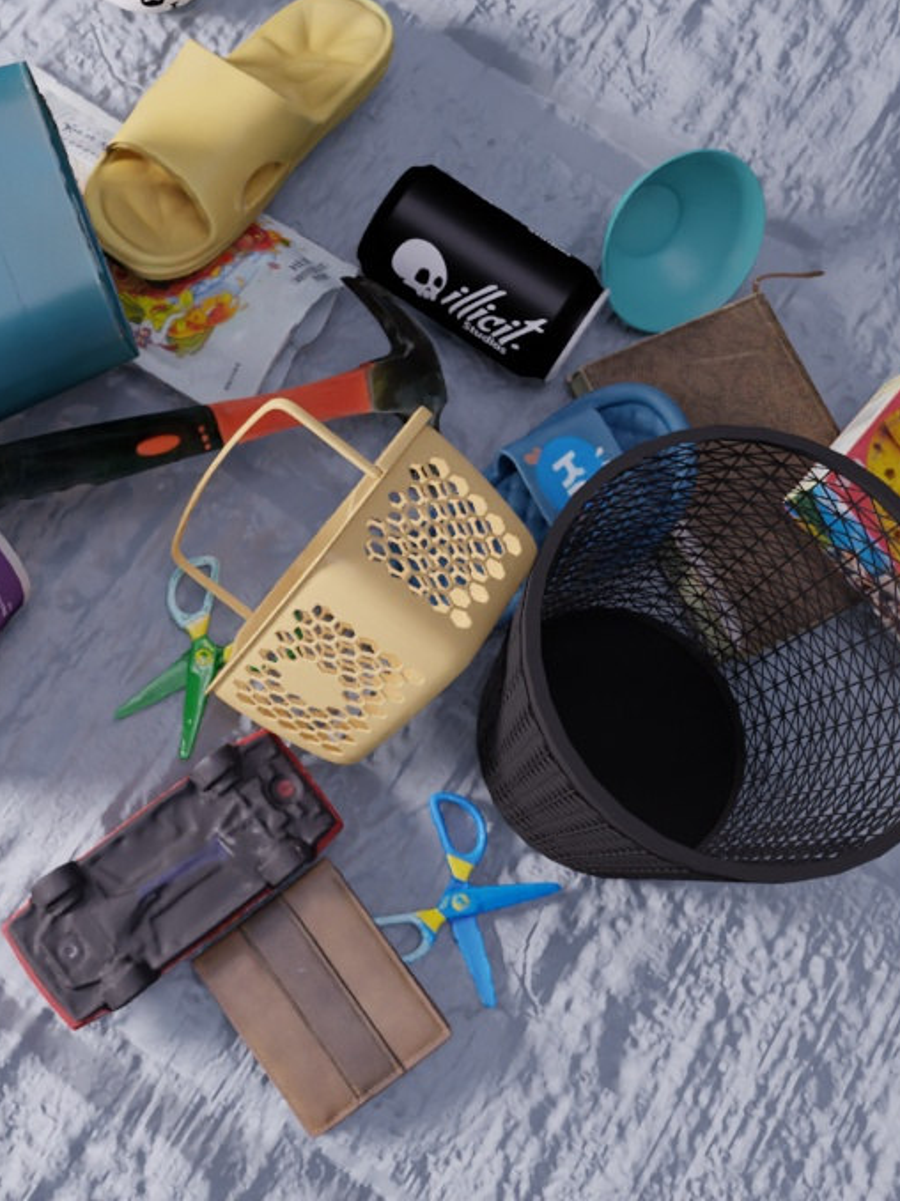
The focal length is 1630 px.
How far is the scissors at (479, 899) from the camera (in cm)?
93.6
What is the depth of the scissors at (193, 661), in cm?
96.2
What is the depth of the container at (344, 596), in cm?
88.1
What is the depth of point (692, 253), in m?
1.023
